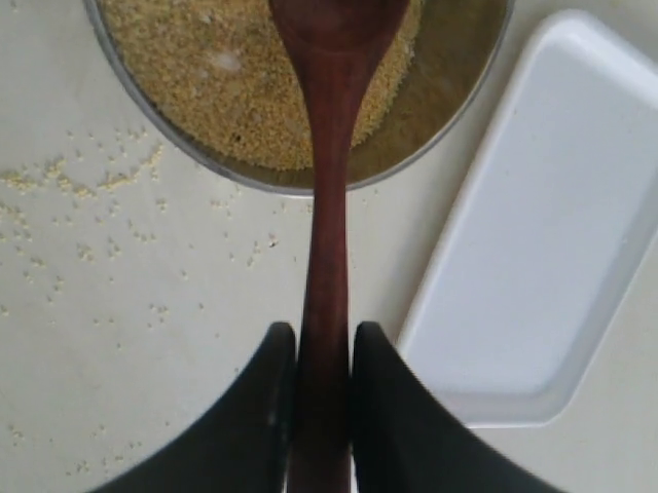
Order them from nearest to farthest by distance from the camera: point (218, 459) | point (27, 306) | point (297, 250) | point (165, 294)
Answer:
1. point (218, 459)
2. point (27, 306)
3. point (165, 294)
4. point (297, 250)

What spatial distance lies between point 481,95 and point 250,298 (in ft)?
0.527

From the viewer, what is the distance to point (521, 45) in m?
0.269

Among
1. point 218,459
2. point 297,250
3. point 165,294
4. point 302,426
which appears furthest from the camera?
point 297,250

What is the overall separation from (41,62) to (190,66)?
0.063 metres

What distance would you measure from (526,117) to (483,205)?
5.5cm

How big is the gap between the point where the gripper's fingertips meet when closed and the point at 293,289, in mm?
138

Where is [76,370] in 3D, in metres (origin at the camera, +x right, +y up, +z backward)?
(-0.108, -0.063, -0.220)

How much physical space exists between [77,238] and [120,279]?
2.5cm

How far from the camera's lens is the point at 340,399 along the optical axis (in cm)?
9.9

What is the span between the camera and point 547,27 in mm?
266

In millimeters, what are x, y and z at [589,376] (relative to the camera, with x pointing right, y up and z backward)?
(217, -125, -423)

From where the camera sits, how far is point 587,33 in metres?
0.282

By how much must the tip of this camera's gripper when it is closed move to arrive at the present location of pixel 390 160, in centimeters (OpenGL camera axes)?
(2.3, 5.5, -6.3)

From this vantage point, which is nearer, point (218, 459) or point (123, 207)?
point (218, 459)

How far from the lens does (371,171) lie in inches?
7.09

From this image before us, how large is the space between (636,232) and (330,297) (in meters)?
0.353

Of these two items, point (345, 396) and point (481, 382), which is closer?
point (345, 396)

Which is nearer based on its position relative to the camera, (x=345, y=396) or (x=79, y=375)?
(x=345, y=396)

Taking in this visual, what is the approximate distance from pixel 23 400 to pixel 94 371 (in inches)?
1.13

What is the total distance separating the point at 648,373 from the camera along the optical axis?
0.471 meters

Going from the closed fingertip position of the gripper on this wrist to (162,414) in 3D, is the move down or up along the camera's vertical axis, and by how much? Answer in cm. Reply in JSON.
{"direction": "down", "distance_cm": 6.0}

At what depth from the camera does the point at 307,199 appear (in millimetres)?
244

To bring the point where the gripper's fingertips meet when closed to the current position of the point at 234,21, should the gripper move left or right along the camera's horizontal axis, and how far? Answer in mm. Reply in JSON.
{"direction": "left", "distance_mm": 28}

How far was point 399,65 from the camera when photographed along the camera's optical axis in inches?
7.72

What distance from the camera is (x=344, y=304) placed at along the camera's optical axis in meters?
0.107

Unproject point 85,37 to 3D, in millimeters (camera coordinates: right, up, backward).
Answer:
(-85, 66, -180)
